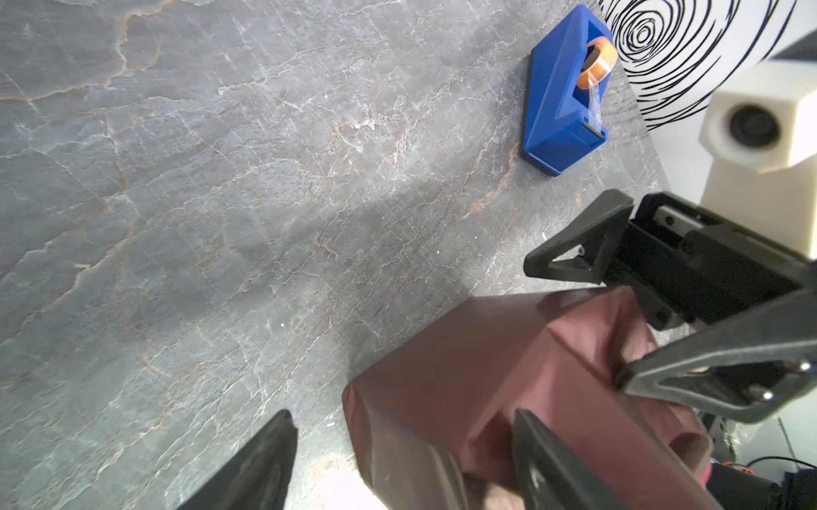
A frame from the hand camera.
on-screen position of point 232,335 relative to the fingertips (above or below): above
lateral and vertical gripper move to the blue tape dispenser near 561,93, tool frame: 0.16 meters right; 0.10 meters up
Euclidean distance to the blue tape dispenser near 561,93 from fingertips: 0.33 meters
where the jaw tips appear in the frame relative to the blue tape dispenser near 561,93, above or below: below
